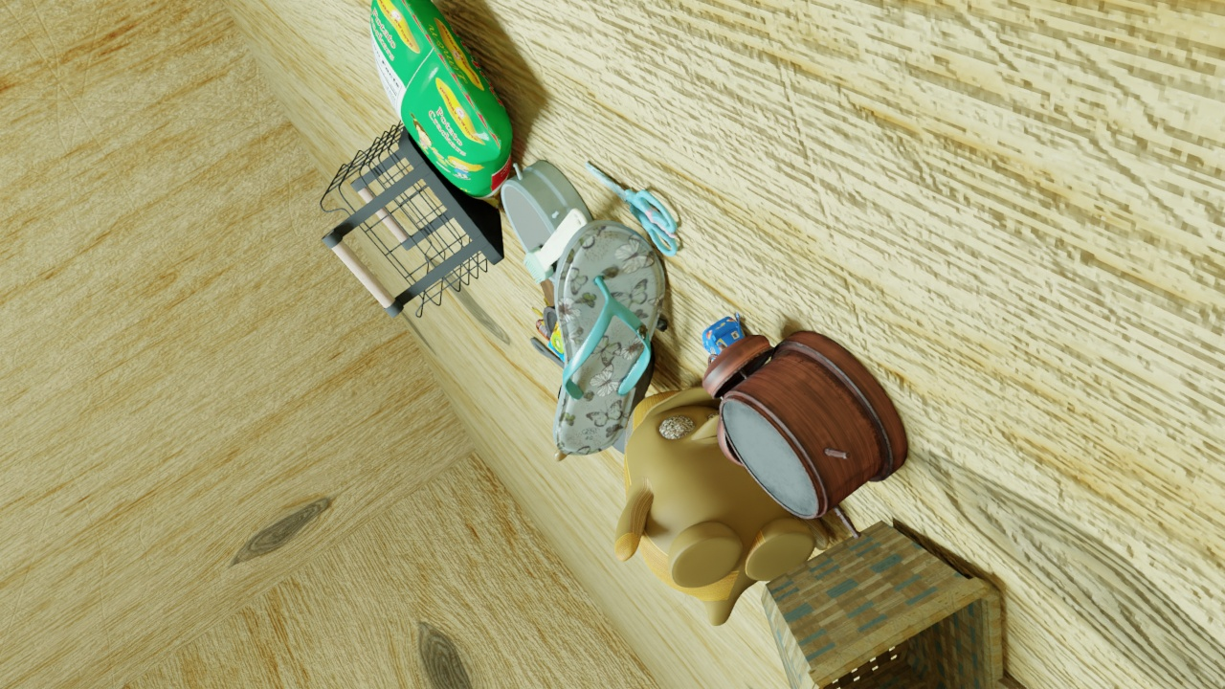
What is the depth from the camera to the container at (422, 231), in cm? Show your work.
Edges: (351, 160), (466, 285)
True size parallel to the image plane ≈ 19.2 cm
Size in the image = √((466 − 351)² + (285 − 160)²) = 170 px
Focal length ≈ 880 px
Distance from the camera = focal length × true size ÷ size in the image = 880 × 19.2 ÷ 170 = 99.4 cm
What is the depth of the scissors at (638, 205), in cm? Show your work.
Edges: (590, 162), (674, 255)
True size parallel to the image plane ≈ 10.3 cm
Size in the image = √((674 − 590)² + (255 − 162)²) = 125 px
Distance from the camera = focal length × true size ÷ size in the image = 880 × 10.3 ÷ 125 = 72.5 cm
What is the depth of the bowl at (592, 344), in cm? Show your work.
Edges: (625, 306), (571, 397)
True size parallel to the image plane ≈ 11.0 cm
Size in the image = √((625 − 571)² + (397 − 306)²) = 106 px
Distance from the camera = focal length × true size ÷ size in the image = 880 × 11.0 ÷ 106 = 91.3 cm
